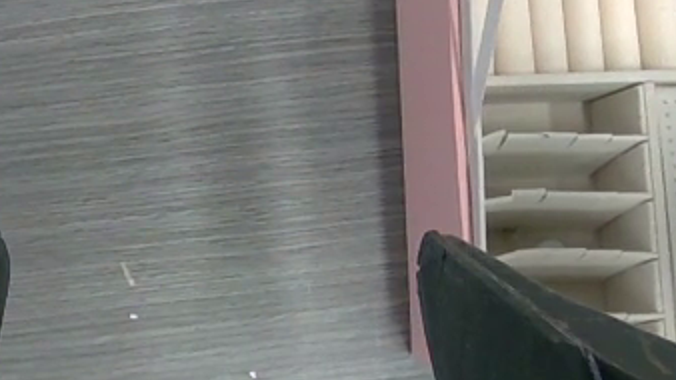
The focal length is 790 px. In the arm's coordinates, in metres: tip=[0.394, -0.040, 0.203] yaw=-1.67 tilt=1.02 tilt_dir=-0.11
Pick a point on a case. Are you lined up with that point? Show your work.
Case: at (633, 87)
Spot straight below the gripper: (206, 258)
Offset right in the image ≈ 0.147 m
Offset up in the image ≈ 0.057 m
Image right, in the arm's axes = (cos(yaw), sin(yaw)) = (cos(-1.67), sin(-1.67)) = (-0.099, -0.995)
Image up, in the arm's axes = (-sin(yaw), cos(yaw)) = (0.995, -0.099)
Move = offset right * image right + offset up * image up = 0.147 * (-0.099, -0.995) + 0.057 * (0.995, -0.099) = (0.042, -0.152) m
Goal = tip + move = (0.394, -0.040) + (0.042, -0.152) = (0.436, -0.192) m
Length of the move = sqrt(0.042^2 + (-0.152)^2) = 0.158 m
Lined up (within 0.02 m)? 0.158 >= 0.02, so no
